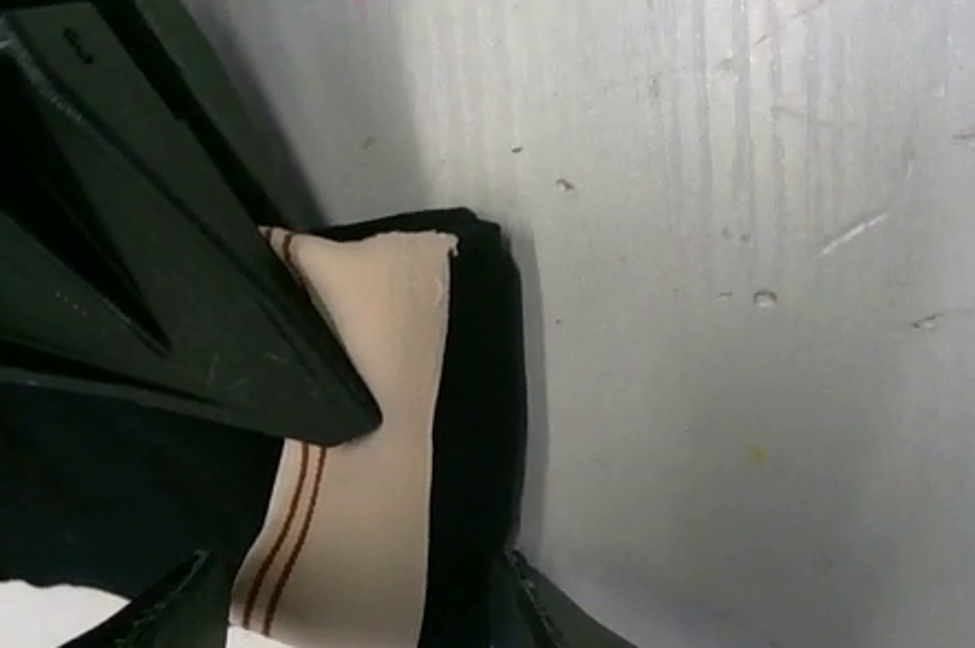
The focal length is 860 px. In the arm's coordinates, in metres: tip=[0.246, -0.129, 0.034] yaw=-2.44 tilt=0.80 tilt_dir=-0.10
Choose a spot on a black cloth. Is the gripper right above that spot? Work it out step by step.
Black cloth: at (51, 488)
Going straight down, the gripper lands at: (364, 558)
Gap right in the picture ≈ -0.103 m
Gap up in the picture ≈ -0.013 m (measured in the arm's xy plane; from this camera angle, the point appears above the landing spot)
Picture right, in the arm's axes = (cos(yaw), sin(yaw)) = (cos(-2.44), sin(-2.44)) = (-0.764, -0.645)
Picture up, in the arm's axes = (-sin(yaw), cos(yaw)) = (0.645, -0.764)
Move = gap right · picture right + gap up · picture up = -0.103 · (-0.764, -0.645) + (-0.013) · (0.645, -0.764) = (0.070, 0.076) m
New position = tip + move = (0.246, -0.129) + (0.070, 0.076) = (0.316, -0.053) m
Distance to move = √(0.070² + 0.076²) = 0.103 m
Lined up (within 0.02 m)? 0.103 ≥ 0.02, so no
